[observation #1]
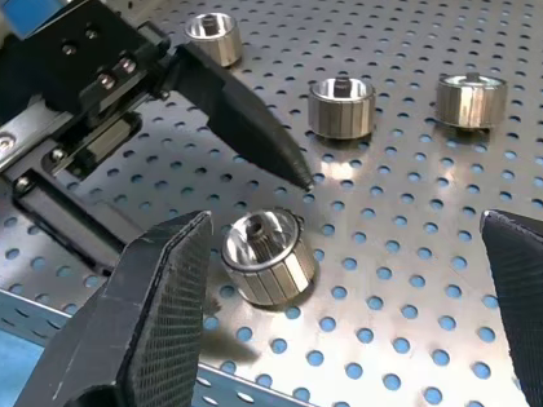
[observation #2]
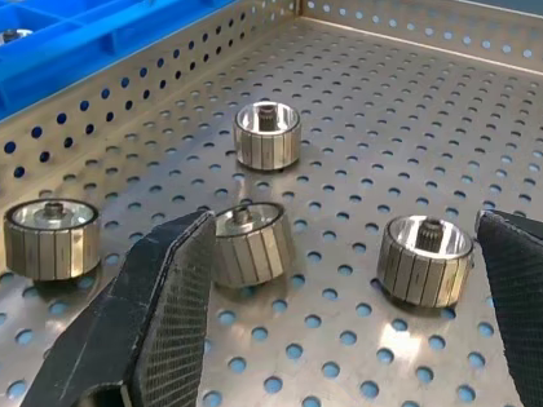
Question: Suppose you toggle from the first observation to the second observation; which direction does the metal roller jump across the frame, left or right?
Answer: Right.

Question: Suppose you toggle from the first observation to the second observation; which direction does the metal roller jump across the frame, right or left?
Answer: Right.

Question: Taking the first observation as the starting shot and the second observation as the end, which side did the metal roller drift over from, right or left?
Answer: Left.

